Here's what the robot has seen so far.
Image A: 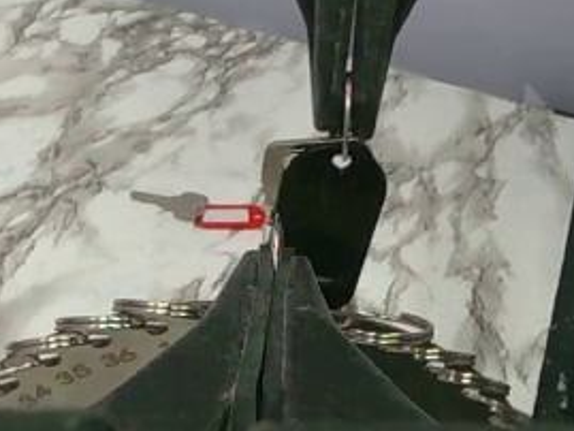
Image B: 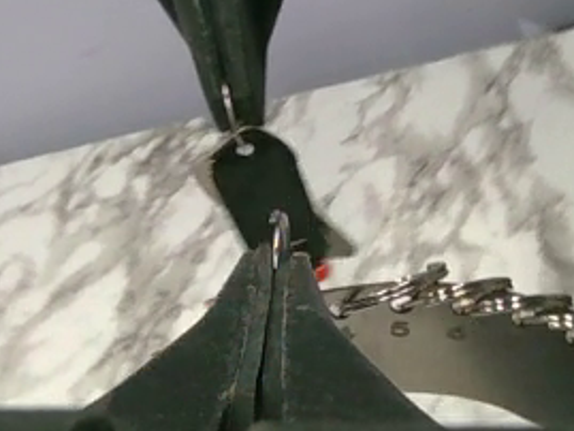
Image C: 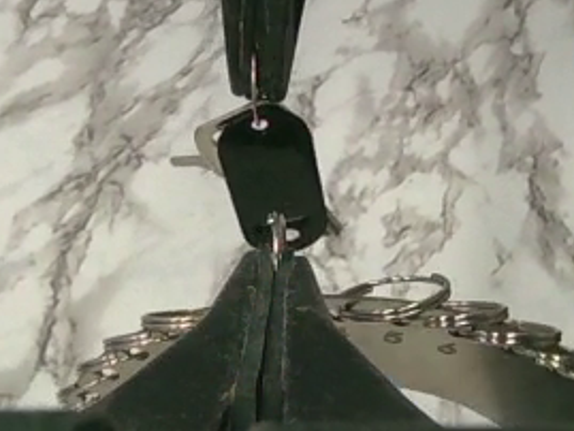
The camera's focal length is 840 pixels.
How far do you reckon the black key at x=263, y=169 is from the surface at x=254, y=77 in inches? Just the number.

0.9

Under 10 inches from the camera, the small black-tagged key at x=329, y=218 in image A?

yep

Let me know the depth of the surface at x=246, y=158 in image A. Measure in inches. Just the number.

23.9

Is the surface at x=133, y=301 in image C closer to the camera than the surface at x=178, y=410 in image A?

nope

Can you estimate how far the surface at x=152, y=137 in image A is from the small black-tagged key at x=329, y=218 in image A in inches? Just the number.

17.9

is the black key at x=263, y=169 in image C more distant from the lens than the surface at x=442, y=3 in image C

nope

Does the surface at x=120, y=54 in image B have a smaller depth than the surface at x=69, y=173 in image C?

nope

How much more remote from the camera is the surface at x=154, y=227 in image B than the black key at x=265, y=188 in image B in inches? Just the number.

19.0

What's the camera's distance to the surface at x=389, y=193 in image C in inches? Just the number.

20.4

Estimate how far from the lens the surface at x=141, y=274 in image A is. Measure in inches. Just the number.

20.3

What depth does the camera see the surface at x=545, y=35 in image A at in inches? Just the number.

27.9

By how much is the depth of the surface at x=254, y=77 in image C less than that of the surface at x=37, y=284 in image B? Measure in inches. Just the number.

20.5

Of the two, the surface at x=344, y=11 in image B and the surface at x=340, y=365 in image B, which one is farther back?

surface at x=344, y=11 in image B

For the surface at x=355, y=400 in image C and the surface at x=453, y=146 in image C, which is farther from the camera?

surface at x=453, y=146 in image C

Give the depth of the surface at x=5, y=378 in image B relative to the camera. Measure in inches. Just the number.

24.7

